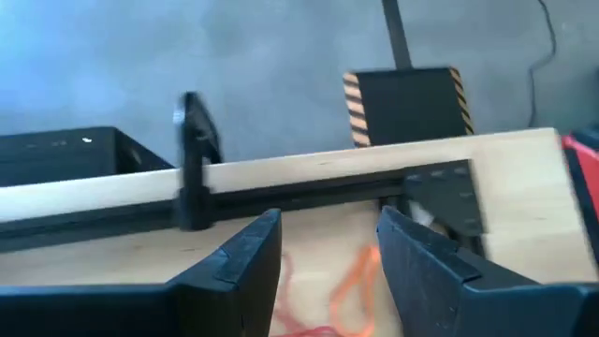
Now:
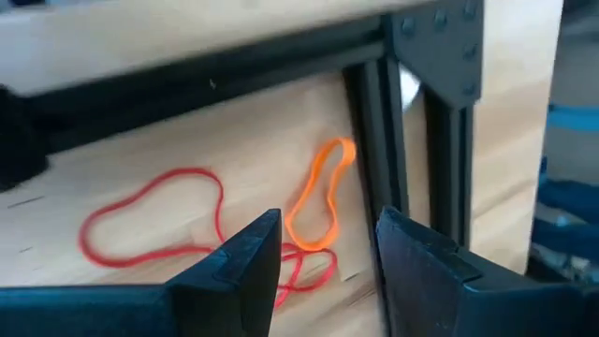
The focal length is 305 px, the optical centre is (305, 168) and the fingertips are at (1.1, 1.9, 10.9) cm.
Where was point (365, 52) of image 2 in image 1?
[388, 191]
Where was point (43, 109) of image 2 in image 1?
[217, 198]
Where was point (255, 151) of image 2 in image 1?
[315, 246]
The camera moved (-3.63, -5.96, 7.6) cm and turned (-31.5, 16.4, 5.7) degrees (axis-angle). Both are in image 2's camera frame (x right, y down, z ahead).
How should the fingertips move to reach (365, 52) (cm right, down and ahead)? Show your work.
Same point in image 1: (388, 191)
Lens distortion: small
Without the rotation = (388, 191) rotated by (31.5, -16.4, -5.7) degrees = (294, 8)
Shift in x = 294 - 365 = -71 px
Pixels from centre = 294 - 305 = -11 px
Depth = (focal length * move right - pixels from centre * move ahead) / shift = (305 * (-3.63) - (-11) * 7.6) / (-71) = (-1107.15 - (-83.6)) / (-71) = -1023.55 / (-71) = 14.4 cm
Right of the camera = (x - centre x) * depth / focal length = (365 - 305) * 14.4 / 305 = 2.8 cm
Down from the camera = (y - centre y) * depth / focal length = (52 - 168) * 14.4 / 305 = -5.5 cm
From the fingertips = (right, down, depth) - fingertips = (2.8, -5.5, 14.4) - (1.1, 1.9, 10.9) = (1.7, -7.4, 3.5) cm
Between the fingers? no
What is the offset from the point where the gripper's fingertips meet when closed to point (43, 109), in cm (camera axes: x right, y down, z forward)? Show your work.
Same point in image 1: (217, 198)
Lens distortion: small
Without the rotation = (217, 198) rotated by (31.5, -16.4, -5.7) degrees = (87, 27)
Shift in y = 27 - 109 = -82 px
Pixels from centre = 27 - 168 = -141 px
Depth = (focal length * move down - pixels from centre * move ahead) / shift = (305 * (-5.96) - (-141) * 7.6) / (-82) = (-1817.8 - (-1071.6)) / (-82) = -746.2 / (-82) = 9.1 cm
Right of the camera = (x - centre x) * depth / focal length = (43 - 305) * 9.1 / 305 = -7.8 cm
Down from the camera = (y - centre y) * depth / focal length = (109 - 168) * 9.1 / 305 = -1.8 cm
From the fingertips = (right, down, depth) - fingertips = (-7.8, -1.8, 9.1) - (1.1, 1.9, 10.9) = (-8.9, -3.7, -1.8) cm
Between the fingers? no
